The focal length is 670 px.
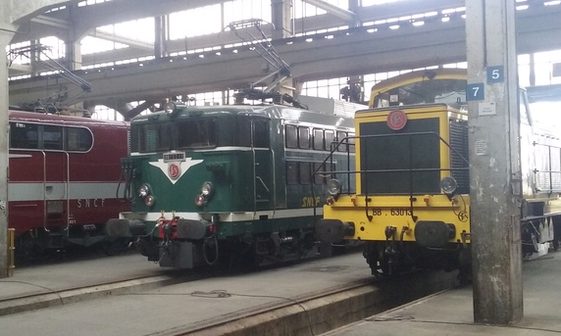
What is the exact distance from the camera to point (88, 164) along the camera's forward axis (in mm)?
15273

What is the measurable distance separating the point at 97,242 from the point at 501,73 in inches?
433

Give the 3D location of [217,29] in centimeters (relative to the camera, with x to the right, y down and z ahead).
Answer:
(-349, -762, 3668)

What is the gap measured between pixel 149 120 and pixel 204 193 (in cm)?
197

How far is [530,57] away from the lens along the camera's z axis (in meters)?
31.2

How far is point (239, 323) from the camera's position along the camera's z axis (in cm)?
789

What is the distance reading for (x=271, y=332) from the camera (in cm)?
819

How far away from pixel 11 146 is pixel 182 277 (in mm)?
4786

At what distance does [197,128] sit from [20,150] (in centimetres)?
441

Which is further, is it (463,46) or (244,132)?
(463,46)

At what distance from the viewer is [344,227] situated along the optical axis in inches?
396

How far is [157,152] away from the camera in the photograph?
1228 cm

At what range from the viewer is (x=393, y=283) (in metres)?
10.8

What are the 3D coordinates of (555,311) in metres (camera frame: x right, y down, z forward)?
(3.29, 1.71, 8.11)

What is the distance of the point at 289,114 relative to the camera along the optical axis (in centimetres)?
1296

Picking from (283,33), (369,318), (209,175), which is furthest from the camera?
(283,33)

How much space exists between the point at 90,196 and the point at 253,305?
762cm

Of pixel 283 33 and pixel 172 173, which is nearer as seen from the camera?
pixel 172 173

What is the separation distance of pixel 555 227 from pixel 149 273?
8765 millimetres

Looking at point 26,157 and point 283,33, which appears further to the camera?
point 283,33

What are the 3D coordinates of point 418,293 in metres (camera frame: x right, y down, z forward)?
(2.36, 2.15, 11.56)

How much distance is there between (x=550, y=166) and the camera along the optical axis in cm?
1322

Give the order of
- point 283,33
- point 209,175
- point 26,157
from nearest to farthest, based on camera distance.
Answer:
point 209,175 < point 26,157 < point 283,33
